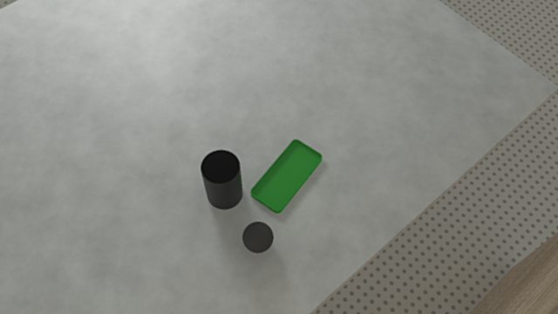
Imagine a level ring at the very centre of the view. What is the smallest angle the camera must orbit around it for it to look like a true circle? 30°.
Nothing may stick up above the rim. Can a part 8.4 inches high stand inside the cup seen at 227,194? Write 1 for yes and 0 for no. 0
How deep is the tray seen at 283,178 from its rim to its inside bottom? 0.3 inches.
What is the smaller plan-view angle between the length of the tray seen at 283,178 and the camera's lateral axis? 54°.
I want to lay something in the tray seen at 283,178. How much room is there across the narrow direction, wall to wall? 2.7 inches.
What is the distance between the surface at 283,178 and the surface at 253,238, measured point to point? 6.5 inches.
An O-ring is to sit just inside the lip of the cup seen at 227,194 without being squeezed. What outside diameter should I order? 2.7 inches.
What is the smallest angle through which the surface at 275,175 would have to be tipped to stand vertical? 90°.
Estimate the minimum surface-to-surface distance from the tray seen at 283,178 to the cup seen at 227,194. 0.6 inches.
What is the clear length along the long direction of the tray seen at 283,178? 6.0 inches.
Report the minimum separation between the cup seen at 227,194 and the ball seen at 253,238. 2.3 inches.
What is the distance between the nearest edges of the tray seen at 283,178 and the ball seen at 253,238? 1.6 inches.
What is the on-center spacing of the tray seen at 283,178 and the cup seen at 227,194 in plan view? 5.0 inches.
